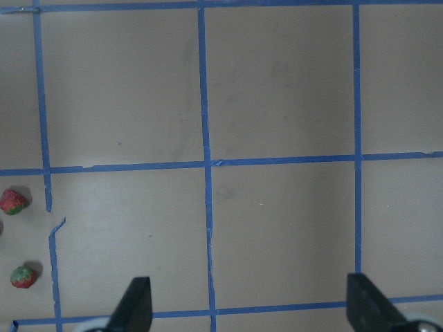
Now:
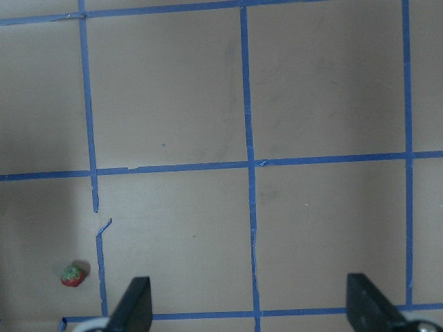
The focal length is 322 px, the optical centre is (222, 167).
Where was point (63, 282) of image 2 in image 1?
[13, 284]
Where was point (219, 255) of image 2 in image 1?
[175, 254]
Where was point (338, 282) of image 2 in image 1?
[291, 279]
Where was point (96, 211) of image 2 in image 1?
[49, 210]
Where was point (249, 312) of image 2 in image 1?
[205, 310]
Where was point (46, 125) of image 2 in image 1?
out of view
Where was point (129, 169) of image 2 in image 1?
[83, 167]
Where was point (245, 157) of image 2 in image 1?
[201, 157]
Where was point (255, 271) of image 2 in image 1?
[210, 270]
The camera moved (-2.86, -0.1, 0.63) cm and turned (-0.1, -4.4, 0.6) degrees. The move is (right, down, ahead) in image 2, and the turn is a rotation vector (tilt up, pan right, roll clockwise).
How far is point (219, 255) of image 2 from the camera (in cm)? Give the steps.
In image 1: (175, 254)
Lens distortion: small
Without the rotation = (175, 254) rotated by (0.1, 4.4, -0.6) degrees = (201, 253)
Disparity in x = 201 - 219 = -18 px
Pixels from centre = 201 - 222 = -21 px
Depth = (focal length * move right - pixels from centre * move ahead) / disparity = (322 * (-2.86) - (-21) * 0.63) / (-18) = (-920.92 - (-13.23)) / (-18) = -907.69 / (-18) = 50.4 cm
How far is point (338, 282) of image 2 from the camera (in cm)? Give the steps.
In image 1: (291, 279)
Lens distortion: small
Without the rotation = (291, 279) rotated by (0.1, 4.4, -0.6) degrees = (318, 280)
Disparity in x = 318 - 338 = -20 px
Pixels from centre = 318 - 222 = 96 px
Depth = (focal length * move right - pixels from centre * move ahead) / disparity = (322 * (-2.86) - 96 * 0.63) / (-20) = (-920.92 - 60.48) / (-20) = -981.4 / (-20) = 49.1 cm
